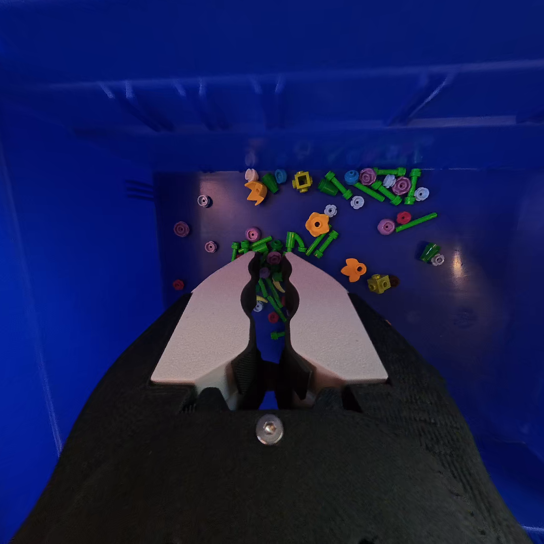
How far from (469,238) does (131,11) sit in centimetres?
17.6

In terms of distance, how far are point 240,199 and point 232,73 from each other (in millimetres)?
85

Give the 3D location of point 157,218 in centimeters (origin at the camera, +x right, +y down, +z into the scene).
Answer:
(-7.6, -3.6, 15.2)

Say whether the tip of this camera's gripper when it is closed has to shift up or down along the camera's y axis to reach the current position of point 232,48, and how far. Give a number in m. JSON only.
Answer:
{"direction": "up", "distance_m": 0.043}

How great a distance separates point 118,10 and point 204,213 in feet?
0.343

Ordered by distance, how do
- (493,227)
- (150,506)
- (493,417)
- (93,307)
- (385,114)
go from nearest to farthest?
(150,506) < (385,114) < (93,307) < (493,227) < (493,417)

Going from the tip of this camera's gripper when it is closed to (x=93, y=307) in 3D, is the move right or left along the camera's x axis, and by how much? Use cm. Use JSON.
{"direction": "left", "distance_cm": 8.6}

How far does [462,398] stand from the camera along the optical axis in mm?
157

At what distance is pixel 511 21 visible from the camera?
0.046m

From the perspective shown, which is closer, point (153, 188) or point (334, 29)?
point (334, 29)

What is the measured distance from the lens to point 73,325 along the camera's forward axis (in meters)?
0.101

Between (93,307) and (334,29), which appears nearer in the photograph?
(334,29)

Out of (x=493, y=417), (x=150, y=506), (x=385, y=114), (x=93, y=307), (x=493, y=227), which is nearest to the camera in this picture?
(x=150, y=506)

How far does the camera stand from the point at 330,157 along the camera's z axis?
0.116m

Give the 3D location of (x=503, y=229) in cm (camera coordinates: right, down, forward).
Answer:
(13.6, -2.5, 13.5)

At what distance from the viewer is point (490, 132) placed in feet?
0.290

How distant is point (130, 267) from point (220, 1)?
0.409ft

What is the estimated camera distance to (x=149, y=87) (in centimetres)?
6.7

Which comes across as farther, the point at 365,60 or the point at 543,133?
the point at 543,133

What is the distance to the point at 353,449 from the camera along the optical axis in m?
0.046

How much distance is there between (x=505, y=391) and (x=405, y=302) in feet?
0.307

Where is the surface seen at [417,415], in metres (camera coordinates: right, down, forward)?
(0.035, 0.035, 0.055)

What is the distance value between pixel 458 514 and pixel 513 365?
0.559 ft

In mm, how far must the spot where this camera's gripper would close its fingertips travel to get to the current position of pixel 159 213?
80

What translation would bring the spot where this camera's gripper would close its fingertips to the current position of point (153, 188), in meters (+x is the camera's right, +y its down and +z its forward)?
(-0.076, -0.044, 0.003)

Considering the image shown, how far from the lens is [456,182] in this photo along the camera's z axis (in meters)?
0.132

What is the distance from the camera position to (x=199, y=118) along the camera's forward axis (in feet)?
0.272
